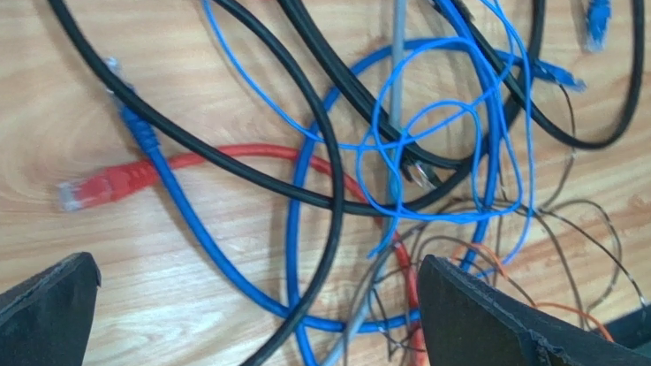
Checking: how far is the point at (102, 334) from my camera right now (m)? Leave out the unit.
0.238
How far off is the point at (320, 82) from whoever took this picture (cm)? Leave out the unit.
30.5
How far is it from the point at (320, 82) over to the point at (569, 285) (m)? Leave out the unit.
0.223
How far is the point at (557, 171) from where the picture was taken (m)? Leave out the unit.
0.400
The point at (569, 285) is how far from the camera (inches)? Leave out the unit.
15.6
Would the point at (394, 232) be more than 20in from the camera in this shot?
No
